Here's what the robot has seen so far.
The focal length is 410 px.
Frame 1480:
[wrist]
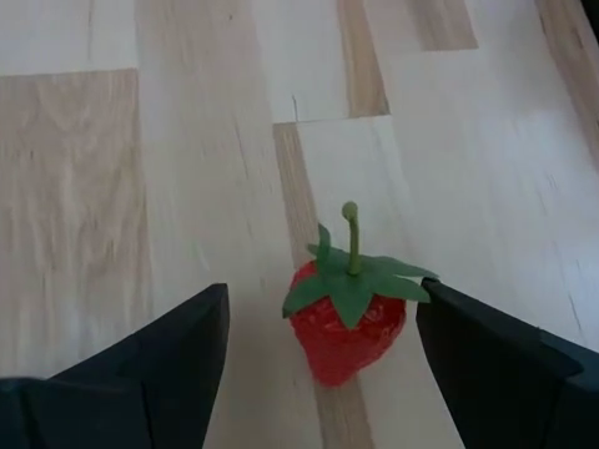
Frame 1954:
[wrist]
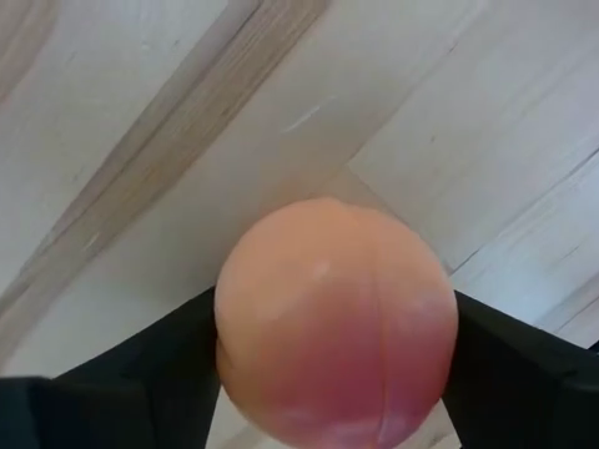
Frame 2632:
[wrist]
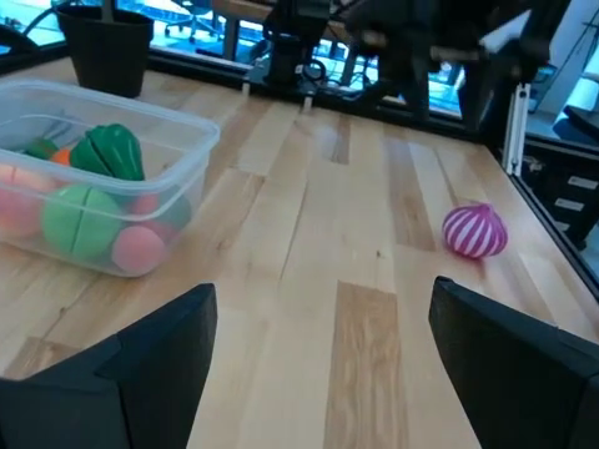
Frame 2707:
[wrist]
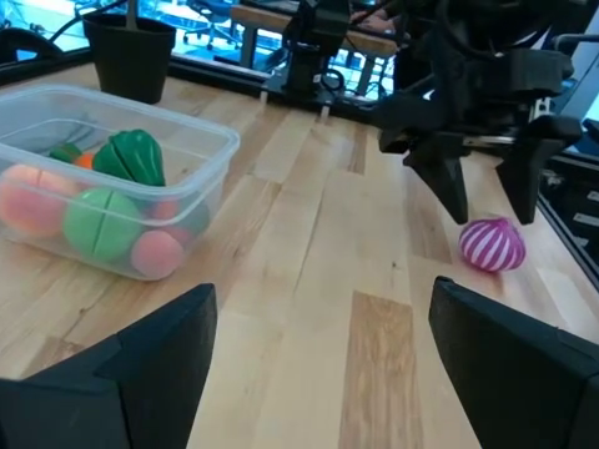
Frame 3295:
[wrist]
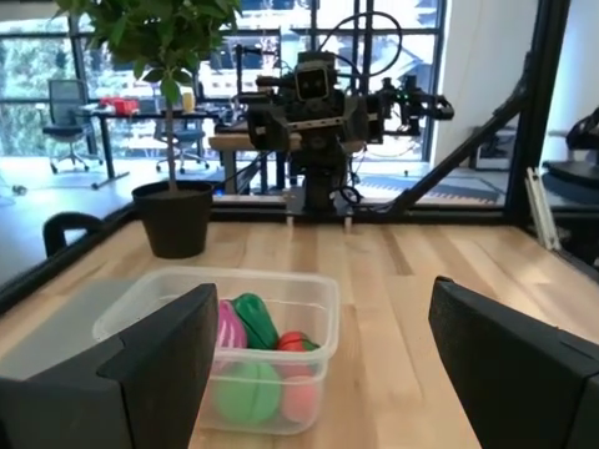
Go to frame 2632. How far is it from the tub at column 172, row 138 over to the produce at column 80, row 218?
~107 millimeters
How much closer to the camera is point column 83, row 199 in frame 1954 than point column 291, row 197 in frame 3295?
721 millimeters
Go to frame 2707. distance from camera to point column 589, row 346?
~69 millimeters
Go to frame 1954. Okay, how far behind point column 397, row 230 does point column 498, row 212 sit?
~23 millimeters
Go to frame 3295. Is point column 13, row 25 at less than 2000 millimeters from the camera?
no
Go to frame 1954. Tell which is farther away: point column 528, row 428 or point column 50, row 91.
point column 50, row 91
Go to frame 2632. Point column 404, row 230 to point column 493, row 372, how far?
~334 millimeters
